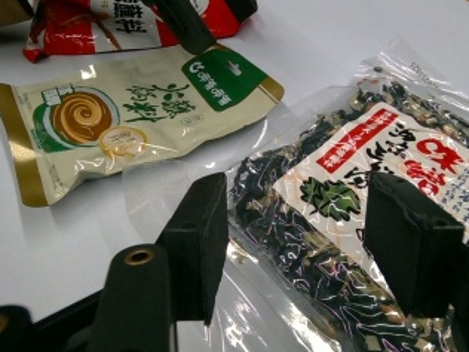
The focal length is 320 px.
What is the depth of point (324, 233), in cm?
17.5
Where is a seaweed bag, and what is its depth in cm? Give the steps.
Position in the image: (135, 110)
Endpoints: (11, 147), (269, 77)
Apparent span = sqrt((269 - 11)**2 + (147 - 77)**2) = 267 px
Real span ~ 18.7 cm
Depth = focal length * real span / apparent span = 320 * 18.7 / 267 = 22.4 cm
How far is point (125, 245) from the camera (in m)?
0.185
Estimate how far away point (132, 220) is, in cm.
19.4
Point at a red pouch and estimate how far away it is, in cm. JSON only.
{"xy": [83, 24], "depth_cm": 29.7}
